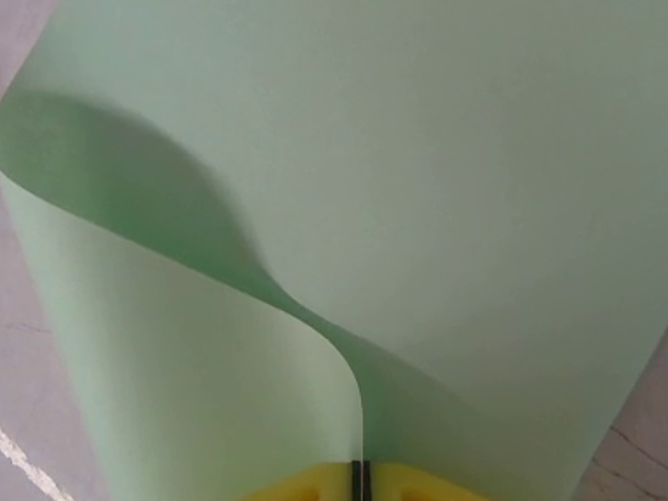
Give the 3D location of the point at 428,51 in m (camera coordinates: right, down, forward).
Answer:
(0.012, -0.025, 0.084)

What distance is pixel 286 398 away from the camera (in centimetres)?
9.6

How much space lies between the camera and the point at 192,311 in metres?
0.100

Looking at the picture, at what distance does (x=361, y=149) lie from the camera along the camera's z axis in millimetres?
88

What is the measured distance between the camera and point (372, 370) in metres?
0.091

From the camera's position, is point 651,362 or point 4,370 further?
point 4,370

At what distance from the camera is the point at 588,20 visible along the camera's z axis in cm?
7.8

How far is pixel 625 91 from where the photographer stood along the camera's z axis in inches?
3.03

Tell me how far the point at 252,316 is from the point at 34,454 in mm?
50

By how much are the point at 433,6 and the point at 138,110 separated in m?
0.045

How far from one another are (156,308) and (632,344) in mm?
65

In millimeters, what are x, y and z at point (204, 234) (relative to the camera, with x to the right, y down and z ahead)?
(-18, -2, 98)

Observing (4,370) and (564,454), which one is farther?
(4,370)

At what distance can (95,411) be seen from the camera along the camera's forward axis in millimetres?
109

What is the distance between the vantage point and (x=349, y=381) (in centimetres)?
9.2

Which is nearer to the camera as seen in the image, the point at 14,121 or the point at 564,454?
the point at 564,454

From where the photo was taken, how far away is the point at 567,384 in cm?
8.3

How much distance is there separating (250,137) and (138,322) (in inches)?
1.29

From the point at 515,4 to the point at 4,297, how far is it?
0.091m

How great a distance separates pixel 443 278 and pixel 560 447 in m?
0.025

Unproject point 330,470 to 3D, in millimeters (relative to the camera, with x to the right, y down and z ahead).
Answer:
(0, 28, 87)
